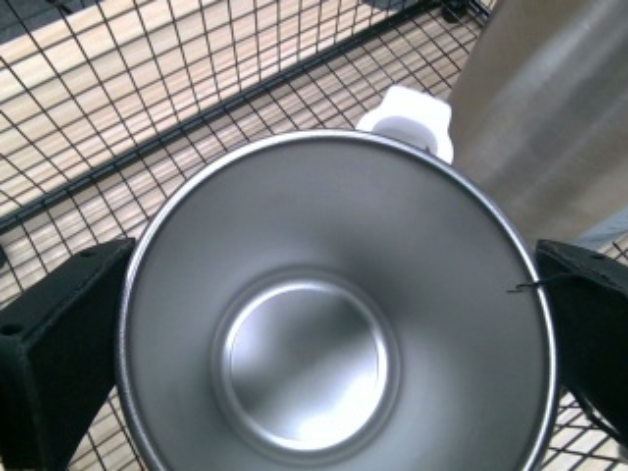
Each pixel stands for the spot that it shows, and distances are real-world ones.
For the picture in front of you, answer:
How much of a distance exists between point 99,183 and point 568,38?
200 millimetres

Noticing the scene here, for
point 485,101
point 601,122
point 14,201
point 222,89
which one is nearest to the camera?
point 601,122

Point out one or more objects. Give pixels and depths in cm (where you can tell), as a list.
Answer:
- canister [587, 108]: 10.6 cm
- cup [303, 344]

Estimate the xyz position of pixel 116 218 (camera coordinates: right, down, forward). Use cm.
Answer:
(-9.6, -0.8, 20.3)

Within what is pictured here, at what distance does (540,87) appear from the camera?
0.369ft

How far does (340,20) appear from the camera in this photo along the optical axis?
26.2cm

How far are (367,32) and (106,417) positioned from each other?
0.238 meters

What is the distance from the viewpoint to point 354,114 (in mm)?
231

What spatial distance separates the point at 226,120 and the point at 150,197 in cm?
5.7

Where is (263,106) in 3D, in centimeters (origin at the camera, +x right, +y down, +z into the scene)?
(-2.7, -6.9, 22.9)

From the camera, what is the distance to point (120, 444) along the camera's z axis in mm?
171

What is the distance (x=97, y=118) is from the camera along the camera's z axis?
0.223 meters

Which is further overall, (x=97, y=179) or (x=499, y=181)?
(x=97, y=179)

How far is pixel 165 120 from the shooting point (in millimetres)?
226

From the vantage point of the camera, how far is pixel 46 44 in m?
0.243

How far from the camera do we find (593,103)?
0.341ft

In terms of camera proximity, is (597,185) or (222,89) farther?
(222,89)

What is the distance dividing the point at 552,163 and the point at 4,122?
25.8cm
